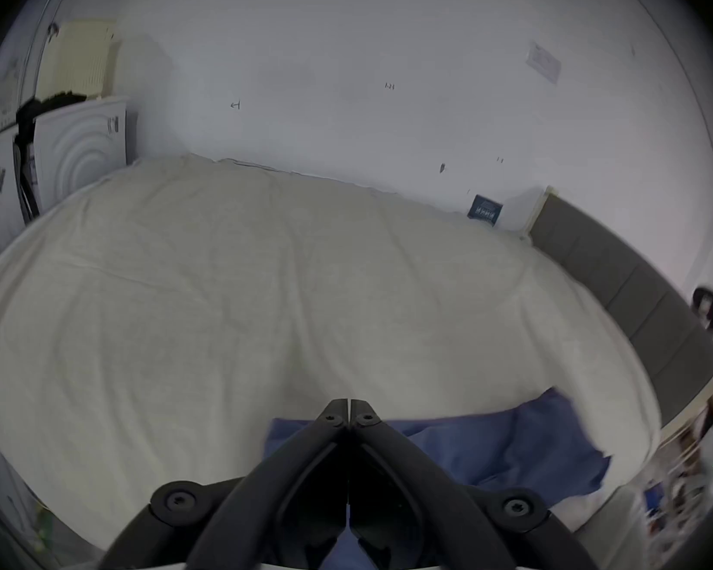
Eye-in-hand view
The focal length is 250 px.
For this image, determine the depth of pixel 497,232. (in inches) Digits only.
40.4

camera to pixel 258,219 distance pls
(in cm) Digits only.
49.9

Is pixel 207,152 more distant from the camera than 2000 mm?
No.

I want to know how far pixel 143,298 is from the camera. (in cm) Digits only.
26.2

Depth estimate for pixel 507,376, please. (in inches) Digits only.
13.0

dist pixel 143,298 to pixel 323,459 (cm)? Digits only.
35.1

